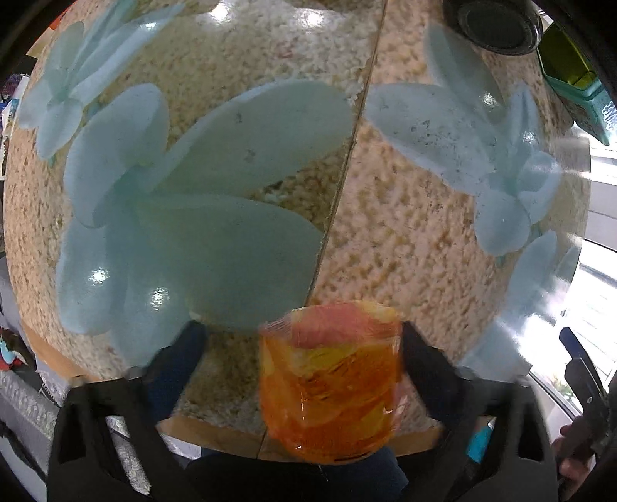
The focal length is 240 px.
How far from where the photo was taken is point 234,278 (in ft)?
0.370

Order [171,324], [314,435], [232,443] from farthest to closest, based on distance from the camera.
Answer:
1. [232,443]
2. [171,324]
3. [314,435]

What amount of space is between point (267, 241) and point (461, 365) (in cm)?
17.8

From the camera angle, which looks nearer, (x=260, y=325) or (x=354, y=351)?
(x=354, y=351)

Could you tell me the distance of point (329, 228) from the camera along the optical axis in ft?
0.357

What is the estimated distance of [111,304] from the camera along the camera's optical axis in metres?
0.113

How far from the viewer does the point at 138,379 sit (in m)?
0.060

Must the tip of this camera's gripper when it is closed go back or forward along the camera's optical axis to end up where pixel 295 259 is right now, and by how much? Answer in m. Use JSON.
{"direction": "back", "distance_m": 0.019}

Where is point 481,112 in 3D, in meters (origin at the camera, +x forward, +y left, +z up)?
(0.093, -0.109, 0.088)

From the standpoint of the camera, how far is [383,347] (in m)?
0.070

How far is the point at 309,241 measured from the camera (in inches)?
4.32

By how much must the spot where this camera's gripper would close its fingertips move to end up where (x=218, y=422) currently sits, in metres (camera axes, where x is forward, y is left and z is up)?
(0.016, 0.068, -0.098)

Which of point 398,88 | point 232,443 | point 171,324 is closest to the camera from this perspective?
point 398,88

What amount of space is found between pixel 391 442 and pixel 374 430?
177mm

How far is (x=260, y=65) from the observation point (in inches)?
3.30

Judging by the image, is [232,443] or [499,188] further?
[232,443]

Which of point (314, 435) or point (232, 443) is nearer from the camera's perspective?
point (314, 435)

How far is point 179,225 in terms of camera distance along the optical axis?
10.4 cm

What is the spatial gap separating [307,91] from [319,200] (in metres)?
0.053

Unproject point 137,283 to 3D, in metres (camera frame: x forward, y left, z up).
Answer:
(0.110, 0.095, -0.015)

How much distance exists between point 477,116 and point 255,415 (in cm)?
25.0

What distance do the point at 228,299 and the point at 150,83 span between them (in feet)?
0.415

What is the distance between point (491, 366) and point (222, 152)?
272 mm

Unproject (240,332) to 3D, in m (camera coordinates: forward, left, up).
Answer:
(0.122, 0.035, -0.041)

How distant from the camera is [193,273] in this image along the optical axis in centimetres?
11.1

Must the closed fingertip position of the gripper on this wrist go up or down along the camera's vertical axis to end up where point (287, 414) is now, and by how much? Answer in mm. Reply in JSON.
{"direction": "down", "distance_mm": 21}

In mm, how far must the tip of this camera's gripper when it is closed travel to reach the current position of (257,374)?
48
